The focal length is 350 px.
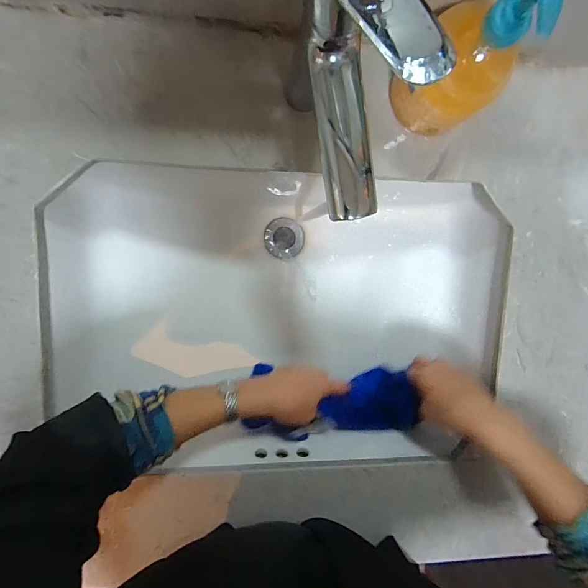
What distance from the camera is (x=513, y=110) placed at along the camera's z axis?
383mm

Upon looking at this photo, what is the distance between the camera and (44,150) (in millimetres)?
342

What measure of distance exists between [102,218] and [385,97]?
0.348 m

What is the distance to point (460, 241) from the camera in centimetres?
48.3

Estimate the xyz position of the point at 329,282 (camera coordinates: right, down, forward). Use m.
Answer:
(0.055, -0.018, 0.544)

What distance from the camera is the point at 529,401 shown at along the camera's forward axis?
432 millimetres

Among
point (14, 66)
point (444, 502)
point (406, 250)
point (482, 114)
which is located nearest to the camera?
point (14, 66)

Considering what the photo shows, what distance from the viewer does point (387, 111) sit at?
368 millimetres

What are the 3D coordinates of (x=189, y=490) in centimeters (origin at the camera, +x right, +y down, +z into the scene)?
(-11.7, 22.2, 39.5)

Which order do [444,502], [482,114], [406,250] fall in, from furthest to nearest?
1. [406,250]
2. [444,502]
3. [482,114]

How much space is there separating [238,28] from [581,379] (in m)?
0.562

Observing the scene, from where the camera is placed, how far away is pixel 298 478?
41.0cm

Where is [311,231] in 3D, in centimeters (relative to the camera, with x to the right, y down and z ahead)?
(2.7, -9.6, 53.7)

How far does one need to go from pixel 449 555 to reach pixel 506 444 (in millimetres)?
208

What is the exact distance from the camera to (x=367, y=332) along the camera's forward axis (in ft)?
1.756

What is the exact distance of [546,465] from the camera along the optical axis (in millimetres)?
324

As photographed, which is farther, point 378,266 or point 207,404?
point 378,266

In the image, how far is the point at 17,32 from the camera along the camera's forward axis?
32.4 cm

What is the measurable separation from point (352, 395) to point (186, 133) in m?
0.372

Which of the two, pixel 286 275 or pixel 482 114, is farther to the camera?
pixel 286 275

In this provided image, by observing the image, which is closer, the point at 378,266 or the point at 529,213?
the point at 529,213

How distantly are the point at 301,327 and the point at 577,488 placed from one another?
0.357 metres

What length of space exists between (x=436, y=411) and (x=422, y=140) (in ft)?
0.985
